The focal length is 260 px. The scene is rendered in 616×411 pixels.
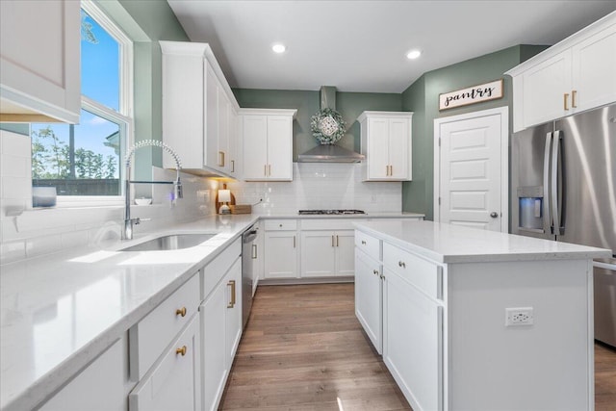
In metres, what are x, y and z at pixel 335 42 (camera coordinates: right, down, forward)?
(0.30, -1.77, 2.85)

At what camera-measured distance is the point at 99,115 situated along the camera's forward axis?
1.65 metres

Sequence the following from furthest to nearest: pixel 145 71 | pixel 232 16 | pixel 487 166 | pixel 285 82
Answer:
pixel 285 82
pixel 487 166
pixel 232 16
pixel 145 71

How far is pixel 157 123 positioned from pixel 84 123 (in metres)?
0.58

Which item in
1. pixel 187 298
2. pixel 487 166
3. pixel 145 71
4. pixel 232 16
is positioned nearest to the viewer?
pixel 187 298

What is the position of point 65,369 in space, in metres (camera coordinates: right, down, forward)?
(-0.36, 0.25, 0.39)

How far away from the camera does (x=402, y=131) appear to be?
387 centimetres

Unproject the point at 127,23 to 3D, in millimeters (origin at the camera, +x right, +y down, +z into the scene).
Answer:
(-1232, -1242, 1788)

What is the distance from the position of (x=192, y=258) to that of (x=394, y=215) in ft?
10.1

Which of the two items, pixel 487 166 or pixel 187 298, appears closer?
pixel 187 298

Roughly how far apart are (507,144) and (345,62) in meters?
2.11

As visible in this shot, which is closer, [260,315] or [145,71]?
[145,71]

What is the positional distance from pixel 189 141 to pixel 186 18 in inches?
48.8

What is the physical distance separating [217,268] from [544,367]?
1514 millimetres

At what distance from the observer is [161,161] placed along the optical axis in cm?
217

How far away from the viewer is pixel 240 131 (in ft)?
11.9

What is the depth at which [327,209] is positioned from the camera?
4.13m

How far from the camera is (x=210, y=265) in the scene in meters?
1.23

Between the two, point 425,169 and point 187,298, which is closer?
point 187,298

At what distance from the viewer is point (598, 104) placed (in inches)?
82.1

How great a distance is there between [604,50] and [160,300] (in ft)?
10.9

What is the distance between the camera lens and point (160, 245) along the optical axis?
5.56 ft

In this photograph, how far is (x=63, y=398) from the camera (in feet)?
1.38
